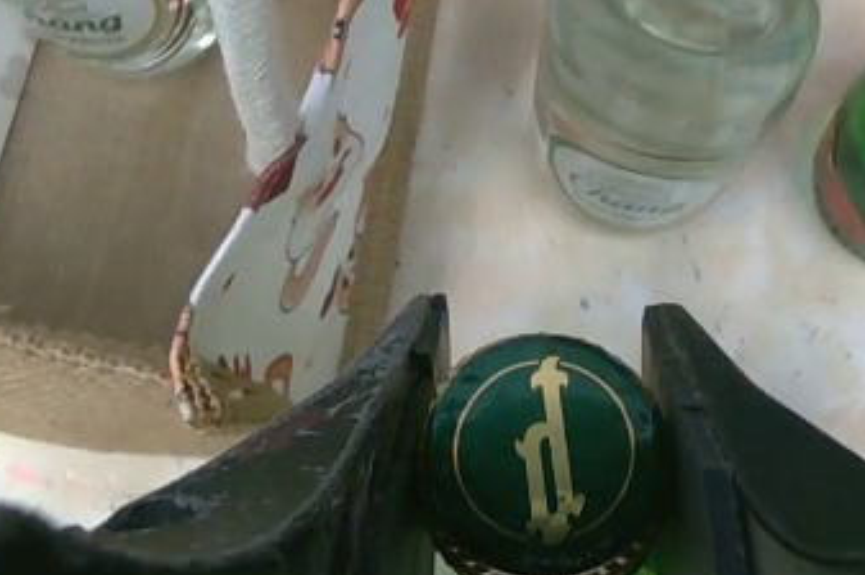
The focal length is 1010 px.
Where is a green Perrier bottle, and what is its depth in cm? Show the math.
Pixel: (542, 458)
Edge pixels: (437, 546), (650, 546)
Apparent span = 650 - 437 = 213 px
Physical span ~ 2.3 cm
Depth = focal length * physical span / apparent span = 1010 * 2.3 / 213 = 10.9 cm
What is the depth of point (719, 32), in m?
0.211
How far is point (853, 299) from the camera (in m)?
0.329
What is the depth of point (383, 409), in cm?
10.2
